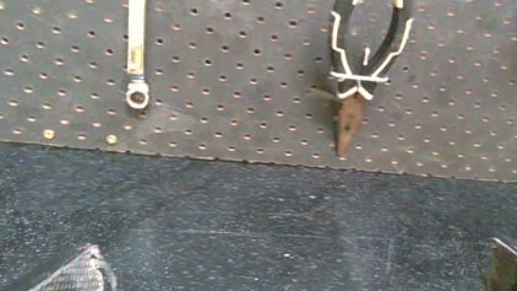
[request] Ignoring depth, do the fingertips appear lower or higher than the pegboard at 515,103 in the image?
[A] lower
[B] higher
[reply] A
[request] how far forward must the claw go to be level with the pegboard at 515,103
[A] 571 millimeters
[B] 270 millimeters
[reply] B
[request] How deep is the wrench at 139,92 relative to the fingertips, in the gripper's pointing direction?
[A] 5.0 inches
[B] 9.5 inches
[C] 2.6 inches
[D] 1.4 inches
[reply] B
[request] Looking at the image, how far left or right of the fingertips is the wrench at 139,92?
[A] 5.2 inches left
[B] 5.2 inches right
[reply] A
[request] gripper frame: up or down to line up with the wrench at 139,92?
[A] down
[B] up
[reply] A
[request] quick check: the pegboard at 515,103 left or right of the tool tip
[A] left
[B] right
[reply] B
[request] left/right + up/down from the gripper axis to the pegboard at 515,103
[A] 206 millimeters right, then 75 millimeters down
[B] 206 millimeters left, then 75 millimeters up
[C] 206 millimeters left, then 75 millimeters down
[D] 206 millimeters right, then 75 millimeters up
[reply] A
